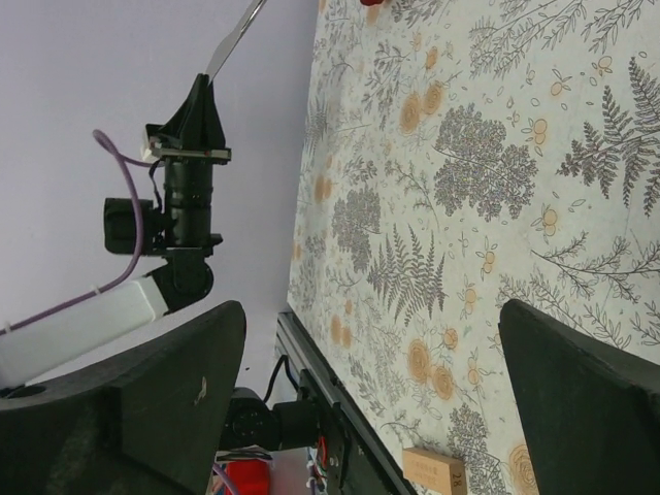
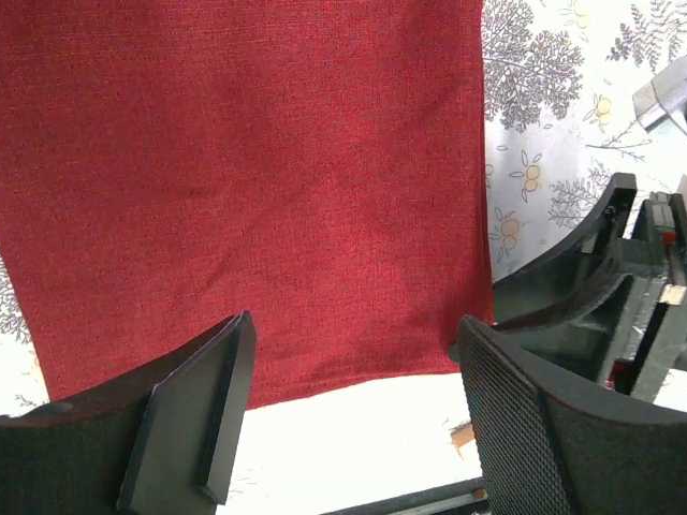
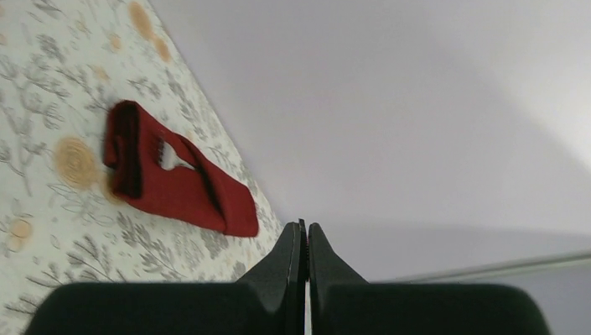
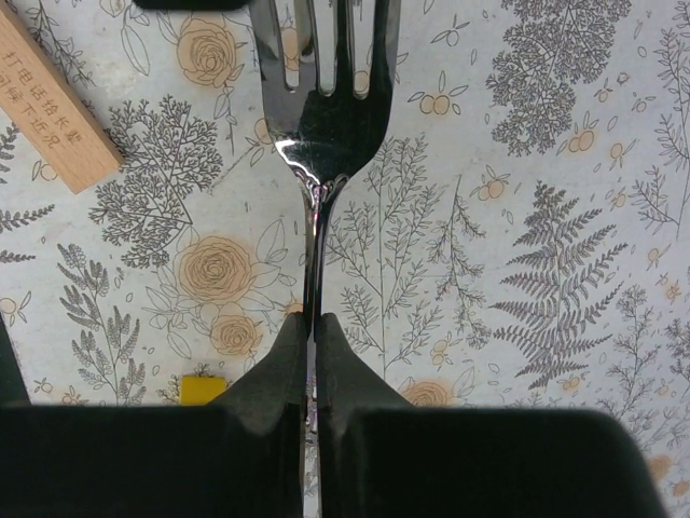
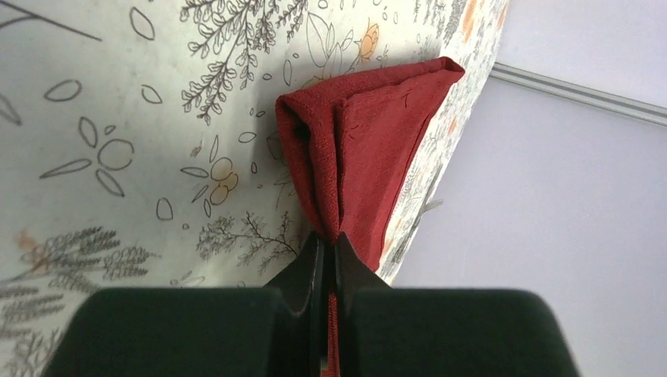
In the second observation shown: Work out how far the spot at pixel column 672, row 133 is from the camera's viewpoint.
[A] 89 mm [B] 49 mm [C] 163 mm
[C]

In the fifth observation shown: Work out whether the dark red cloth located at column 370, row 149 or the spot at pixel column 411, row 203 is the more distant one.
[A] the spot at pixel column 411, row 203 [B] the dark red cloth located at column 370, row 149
[A]

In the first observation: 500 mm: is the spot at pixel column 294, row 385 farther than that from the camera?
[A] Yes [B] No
[A]

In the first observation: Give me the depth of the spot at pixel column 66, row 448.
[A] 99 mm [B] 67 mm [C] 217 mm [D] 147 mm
[B]

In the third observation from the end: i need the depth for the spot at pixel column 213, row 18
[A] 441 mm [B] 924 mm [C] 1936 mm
[A]

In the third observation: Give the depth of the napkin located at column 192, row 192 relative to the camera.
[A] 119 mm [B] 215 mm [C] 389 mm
[C]

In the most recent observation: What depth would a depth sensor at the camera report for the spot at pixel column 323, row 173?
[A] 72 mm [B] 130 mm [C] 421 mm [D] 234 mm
[B]

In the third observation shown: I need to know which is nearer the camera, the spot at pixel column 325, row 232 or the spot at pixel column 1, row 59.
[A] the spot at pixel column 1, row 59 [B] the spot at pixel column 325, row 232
[A]

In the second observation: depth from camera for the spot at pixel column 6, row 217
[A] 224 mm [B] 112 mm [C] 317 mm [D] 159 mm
[A]

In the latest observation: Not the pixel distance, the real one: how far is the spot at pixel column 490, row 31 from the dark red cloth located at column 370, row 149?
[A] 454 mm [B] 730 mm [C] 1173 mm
[A]

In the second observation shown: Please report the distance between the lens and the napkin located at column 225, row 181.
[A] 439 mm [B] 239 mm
[B]

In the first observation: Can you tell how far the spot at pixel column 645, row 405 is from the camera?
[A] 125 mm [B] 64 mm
[B]

